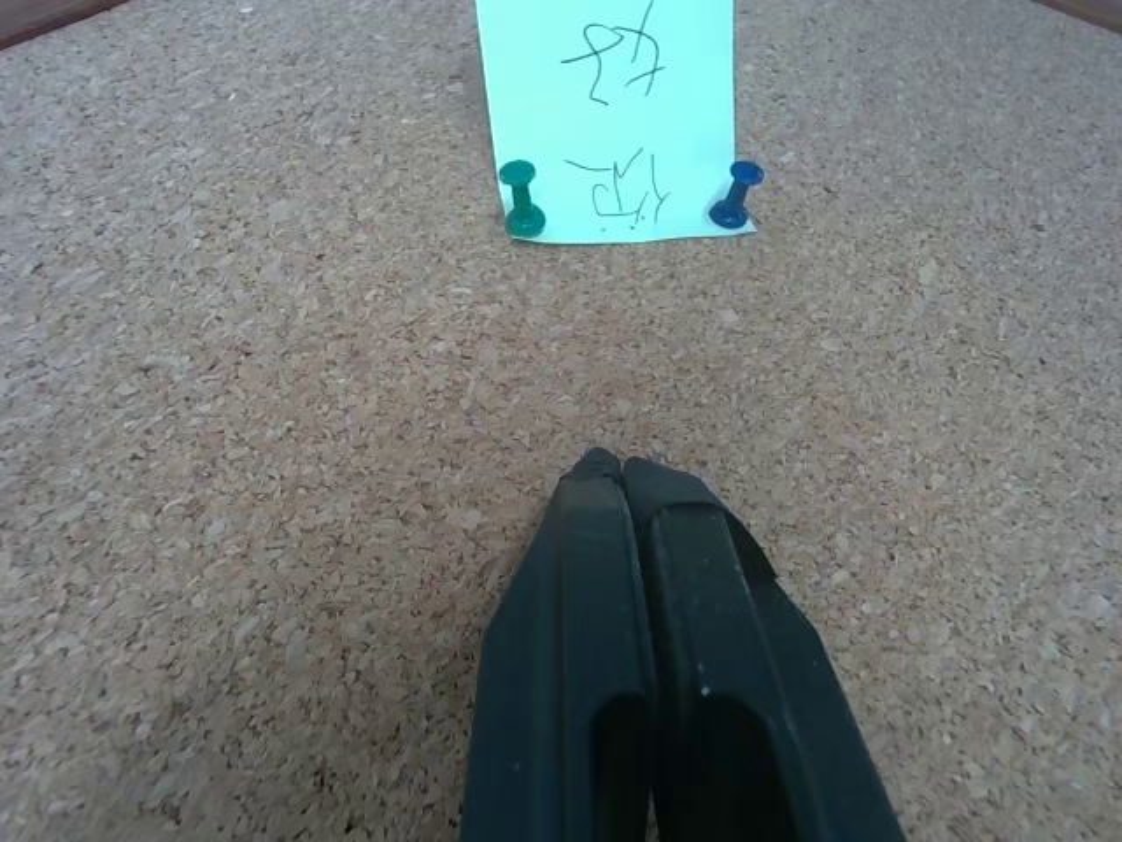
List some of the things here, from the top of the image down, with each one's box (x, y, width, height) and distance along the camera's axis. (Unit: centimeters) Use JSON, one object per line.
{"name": "light green paper note", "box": [477, 0, 277, 244], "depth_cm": 14.2}
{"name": "blue push pin", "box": [710, 160, 54, 70], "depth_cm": 14.2}
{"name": "green push pin", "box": [500, 160, 45, 79], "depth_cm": 13.4}

